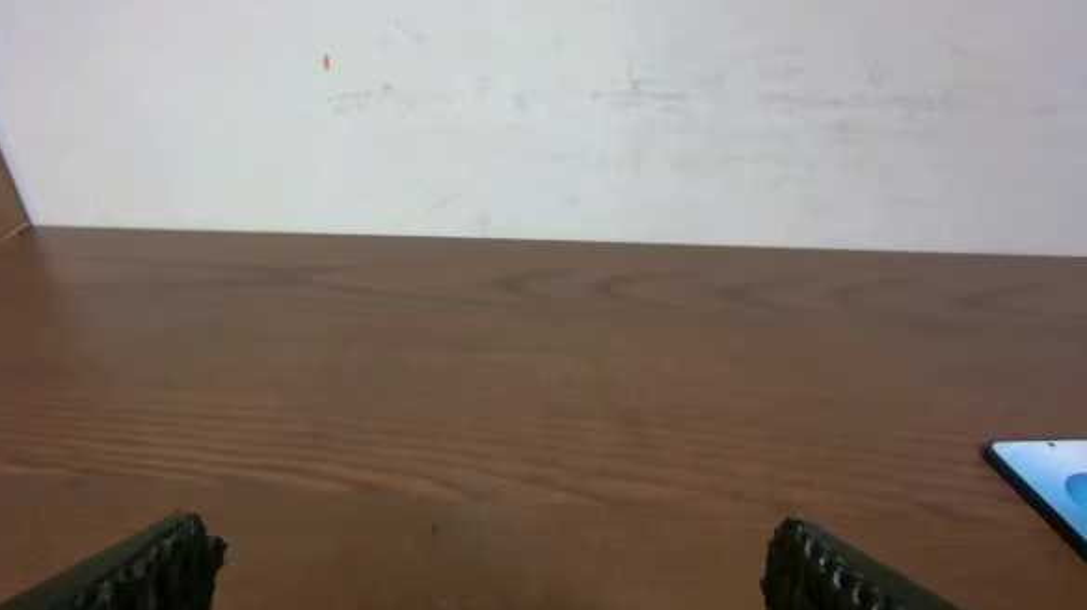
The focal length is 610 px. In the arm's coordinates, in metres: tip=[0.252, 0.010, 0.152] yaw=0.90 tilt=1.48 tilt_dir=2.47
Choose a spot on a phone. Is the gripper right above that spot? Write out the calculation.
Phone: pixel (1039, 465)
Where the gripper would land: below the picture
Gap right in the picture ≈ 0.299 m
Gap up in the picture ≈ 0.181 m
Picture right, in the arm's axes = (cos(yaw), sin(yaw)) = (cos(0.90), sin(0.90)) = (0.622, 0.783)
Picture up, in the arm's axes = (-sin(yaw), cos(yaw)) = (-0.783, 0.622)
Move = gap right × picture right + gap up × picture up = 0.299 × (0.622, 0.783) + 0.181 × (-0.783, 0.622) = (0.044, 0.347) m
Goal = tip + move = (0.252, 0.010) + (0.044, 0.347) = (0.296, 0.357) m
Distance to move = √(0.044² + 0.347²) = 0.350 m
Lined up (within 0.02 m)? 0.350 ≥ 0.02, so no
